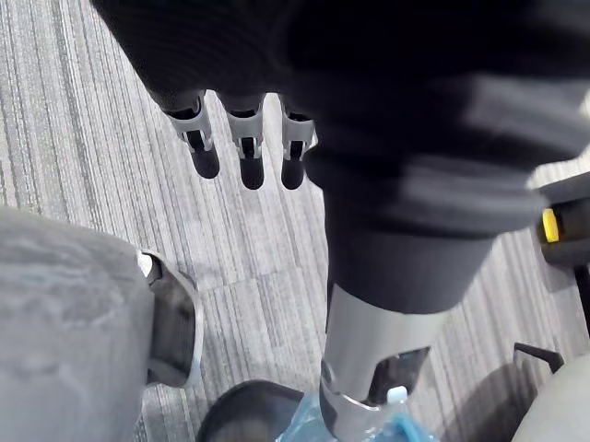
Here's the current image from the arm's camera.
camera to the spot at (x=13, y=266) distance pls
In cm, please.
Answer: About 8.7 cm.
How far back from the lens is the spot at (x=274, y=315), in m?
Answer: About 0.467 m.
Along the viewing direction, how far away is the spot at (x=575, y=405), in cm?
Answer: About 50.5 cm.
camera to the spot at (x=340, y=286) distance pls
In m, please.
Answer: About 0.074 m.
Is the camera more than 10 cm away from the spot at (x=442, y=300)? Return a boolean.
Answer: False
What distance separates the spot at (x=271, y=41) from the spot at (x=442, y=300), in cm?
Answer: About 6.6 cm.
